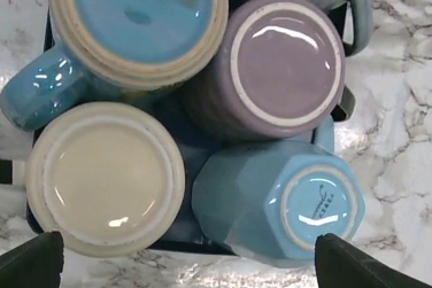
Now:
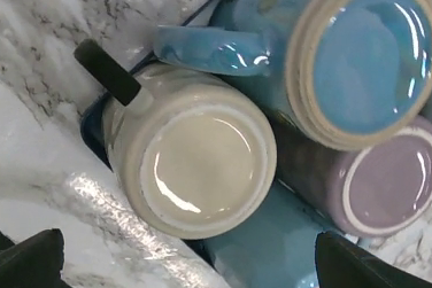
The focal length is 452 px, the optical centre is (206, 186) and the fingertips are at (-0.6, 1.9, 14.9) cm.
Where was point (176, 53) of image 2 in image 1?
[13, 114]
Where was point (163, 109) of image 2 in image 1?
[34, 163]
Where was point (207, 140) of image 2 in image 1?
[94, 156]
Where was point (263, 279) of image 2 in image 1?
[245, 231]
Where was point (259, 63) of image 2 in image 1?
[66, 68]
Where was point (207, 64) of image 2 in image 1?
[35, 103]
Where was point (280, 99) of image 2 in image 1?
[102, 79]
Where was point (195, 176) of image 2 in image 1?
[112, 192]
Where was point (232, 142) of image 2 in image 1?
[113, 143]
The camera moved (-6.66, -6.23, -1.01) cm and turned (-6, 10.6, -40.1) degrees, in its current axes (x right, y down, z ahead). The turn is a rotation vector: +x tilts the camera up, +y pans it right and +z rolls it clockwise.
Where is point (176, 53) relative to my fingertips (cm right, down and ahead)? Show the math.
Match in image 1: (13, 114)
Lens distortion: small
With the camera's turn undone = (13, 114) rotated by (6, -10.6, 40.1) degrees = (27, -93)
Parallax in x = 27 - 176 = -149 px
Pixels from centre = 27 - 206 = -179 px
Depth = (focal length · move right - pixels from centre · move ahead) / parallax = (452 · (-6.66) - (-179) · (-1.01)) / (-149) = (-3010.32 - 180.79) / (-149) = -3191.11 / (-149) = 21.4 cm
Right of the camera = (x - centre x) · depth / focal length = (176 - 206) · 21.4 / 452 = -1.4 cm
Down from the camera = (y - centre y) · depth / focal length = (53 - 186) · 21.4 / 452 = -6.3 cm
Offset = (right, down, depth) - fingertips = (-1.4, -6.3, 21.4) - (-0.6, 1.9, 14.9) = (-0.8, -8.2, 6.5) cm
If I closed now, would that point be between the fingertips? no
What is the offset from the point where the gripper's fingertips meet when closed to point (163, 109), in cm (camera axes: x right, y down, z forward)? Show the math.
Match in image 1: (34, 163)
Lens distortion: small
With the camera's turn undone = (34, 163) rotated by (6, -10.6, 40.1) degrees = (12, -33)
Parallax in x = 12 - 163 = -151 px
Pixels from centre = 12 - 206 = -194 px
Depth = (focal length · move right - pixels from centre · move ahead) / parallax = (452 · (-6.66) - (-194) · (-1.01)) / (-151) = (-3010.32 - 195.94) / (-151) = -3206.26 / (-151) = 21.2 cm
Right of the camera = (x - centre x) · depth / focal length = (163 - 206) · 21.2 / 452 = -2.0 cm
Down from the camera = (y - centre y) · depth / focal length = (109 - 186) · 21.2 / 452 = -3.6 cm
Offset = (right, down, depth) - fingertips = (-2.0, -3.6, 21.2) - (-0.6, 1.9, 14.9) = (-1.4, -5.5, 6.3) cm
If I closed now, would that point be between the fingertips? no
